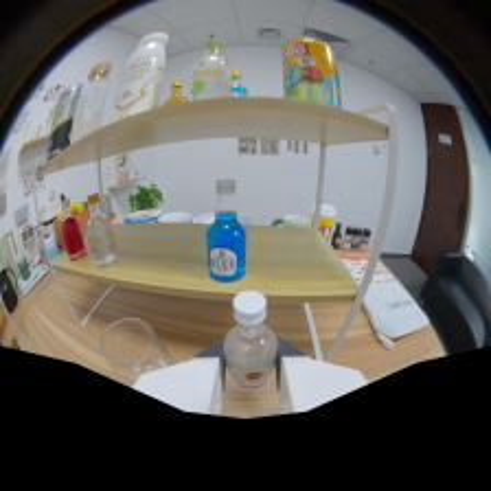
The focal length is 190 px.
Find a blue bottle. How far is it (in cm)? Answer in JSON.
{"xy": [226, 237], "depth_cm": 17.3}
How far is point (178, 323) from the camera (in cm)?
32.8
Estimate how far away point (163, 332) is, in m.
0.304
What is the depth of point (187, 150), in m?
1.760
